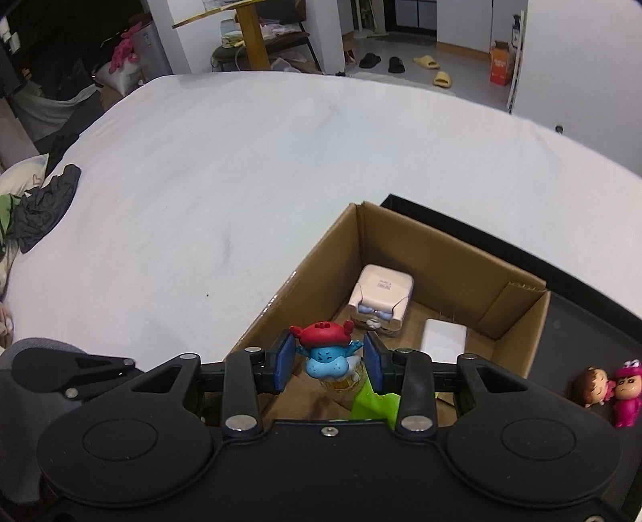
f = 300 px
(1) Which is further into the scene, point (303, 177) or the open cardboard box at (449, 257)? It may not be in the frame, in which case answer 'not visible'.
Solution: Point (303, 177).
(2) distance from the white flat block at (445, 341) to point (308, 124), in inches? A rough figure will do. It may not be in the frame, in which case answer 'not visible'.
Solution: 18 in.
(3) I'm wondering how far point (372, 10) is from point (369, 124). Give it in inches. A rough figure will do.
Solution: 119 in.
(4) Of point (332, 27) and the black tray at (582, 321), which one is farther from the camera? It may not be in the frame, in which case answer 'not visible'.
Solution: Point (332, 27).
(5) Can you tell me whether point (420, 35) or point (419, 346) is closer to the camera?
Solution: Point (419, 346).
